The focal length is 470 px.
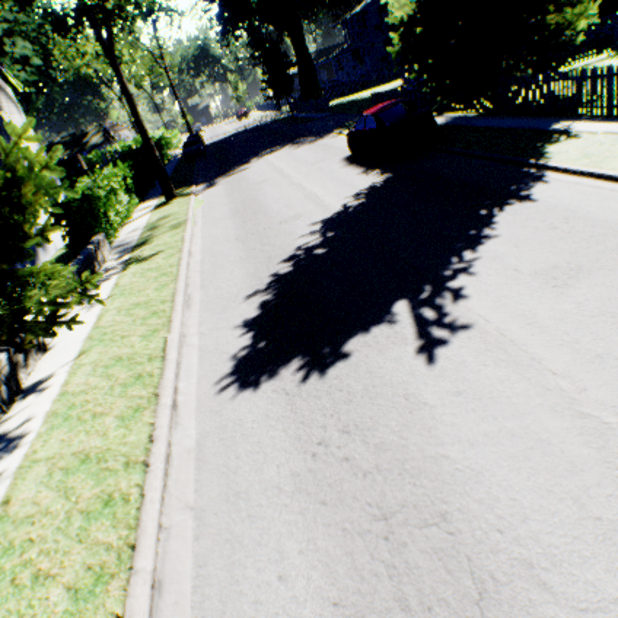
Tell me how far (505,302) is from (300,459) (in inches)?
141

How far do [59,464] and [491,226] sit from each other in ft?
26.6

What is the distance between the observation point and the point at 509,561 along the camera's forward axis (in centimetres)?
331

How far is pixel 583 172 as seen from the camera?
982 centimetres

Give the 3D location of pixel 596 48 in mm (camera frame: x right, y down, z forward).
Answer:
(13883, -12506, 23313)

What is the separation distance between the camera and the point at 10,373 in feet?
26.9

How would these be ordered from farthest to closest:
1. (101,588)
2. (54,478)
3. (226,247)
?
(226,247), (54,478), (101,588)

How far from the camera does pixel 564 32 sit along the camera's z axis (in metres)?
15.1

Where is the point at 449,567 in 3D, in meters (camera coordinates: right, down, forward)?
(1.04, 1.93, 3.40)

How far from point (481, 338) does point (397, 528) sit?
285cm

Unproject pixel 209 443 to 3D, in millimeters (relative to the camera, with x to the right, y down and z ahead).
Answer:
(-1212, 1641, 5560)

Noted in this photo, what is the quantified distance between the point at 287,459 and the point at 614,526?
2.90 metres

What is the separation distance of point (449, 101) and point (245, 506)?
21484mm

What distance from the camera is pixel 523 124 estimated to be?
15.2 meters

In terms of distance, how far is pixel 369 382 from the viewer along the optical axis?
569 cm

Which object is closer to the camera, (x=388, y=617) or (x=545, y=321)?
(x=388, y=617)

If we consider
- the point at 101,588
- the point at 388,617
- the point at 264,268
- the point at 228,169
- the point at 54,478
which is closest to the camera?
the point at 388,617

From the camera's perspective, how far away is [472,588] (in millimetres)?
3226

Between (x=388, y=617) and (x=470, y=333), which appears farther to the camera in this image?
(x=470, y=333)

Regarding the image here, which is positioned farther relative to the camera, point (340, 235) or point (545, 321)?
point (340, 235)

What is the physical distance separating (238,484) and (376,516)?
1570 millimetres

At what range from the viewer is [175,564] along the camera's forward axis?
13.6ft

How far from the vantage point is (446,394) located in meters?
5.10
